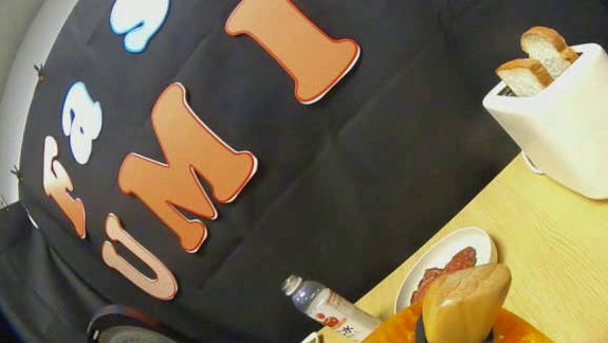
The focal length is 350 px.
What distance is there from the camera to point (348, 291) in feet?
2.44

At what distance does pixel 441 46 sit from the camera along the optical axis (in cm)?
55.3

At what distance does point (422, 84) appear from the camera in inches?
22.89

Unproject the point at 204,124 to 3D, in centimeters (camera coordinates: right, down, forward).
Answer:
(-22.2, -10.5, 71.0)

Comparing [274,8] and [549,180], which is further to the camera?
[274,8]

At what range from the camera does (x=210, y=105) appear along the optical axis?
0.70 meters

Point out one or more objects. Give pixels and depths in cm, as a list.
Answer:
- wooden spoon (464, 308): 8.6 cm

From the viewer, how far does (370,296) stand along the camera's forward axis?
658 mm

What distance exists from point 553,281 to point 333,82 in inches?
20.71

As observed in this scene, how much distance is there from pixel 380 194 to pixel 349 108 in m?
0.20

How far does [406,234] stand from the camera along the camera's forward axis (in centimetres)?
66.8

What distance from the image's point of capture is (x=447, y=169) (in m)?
0.61

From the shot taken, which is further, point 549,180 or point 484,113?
point 484,113

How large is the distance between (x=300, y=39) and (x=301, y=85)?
0.10 meters

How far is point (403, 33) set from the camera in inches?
22.30

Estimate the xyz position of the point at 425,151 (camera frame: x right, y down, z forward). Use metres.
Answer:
(0.229, -0.042, 0.613)

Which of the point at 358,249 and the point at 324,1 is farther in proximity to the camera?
the point at 358,249

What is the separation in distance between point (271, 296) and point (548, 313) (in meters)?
0.68
